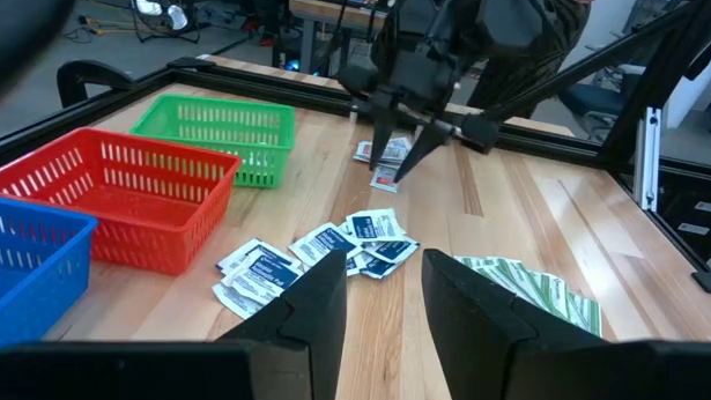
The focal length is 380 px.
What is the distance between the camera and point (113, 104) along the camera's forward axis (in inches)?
19.49

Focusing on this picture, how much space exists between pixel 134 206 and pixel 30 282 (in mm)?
156

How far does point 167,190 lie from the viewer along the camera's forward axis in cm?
35.6

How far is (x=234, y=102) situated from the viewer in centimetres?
44.8

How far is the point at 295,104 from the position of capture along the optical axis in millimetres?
620

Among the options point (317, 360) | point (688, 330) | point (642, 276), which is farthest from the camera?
point (642, 276)

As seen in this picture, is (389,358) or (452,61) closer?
(389,358)

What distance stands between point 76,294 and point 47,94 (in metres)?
2.945

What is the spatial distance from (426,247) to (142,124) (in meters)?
0.304

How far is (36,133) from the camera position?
40.1 cm

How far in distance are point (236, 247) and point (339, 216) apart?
109 millimetres

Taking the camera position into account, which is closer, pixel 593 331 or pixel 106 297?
pixel 106 297

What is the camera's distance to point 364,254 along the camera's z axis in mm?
333

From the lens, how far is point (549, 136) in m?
0.639

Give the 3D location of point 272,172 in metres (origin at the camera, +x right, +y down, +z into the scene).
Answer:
(-0.088, -0.029, 0.397)

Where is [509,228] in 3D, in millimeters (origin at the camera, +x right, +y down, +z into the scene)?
(171, 32, 416)

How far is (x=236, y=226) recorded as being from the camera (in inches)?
13.67

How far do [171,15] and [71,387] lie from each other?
14.179 feet

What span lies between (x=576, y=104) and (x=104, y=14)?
4547 mm

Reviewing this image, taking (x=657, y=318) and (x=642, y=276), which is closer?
(x=657, y=318)

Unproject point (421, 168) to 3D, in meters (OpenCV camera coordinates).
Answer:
(0.089, -0.043, 0.506)

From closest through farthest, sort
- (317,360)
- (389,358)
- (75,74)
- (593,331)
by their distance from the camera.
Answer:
(317,360)
(389,358)
(593,331)
(75,74)

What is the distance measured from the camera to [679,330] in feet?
1.060
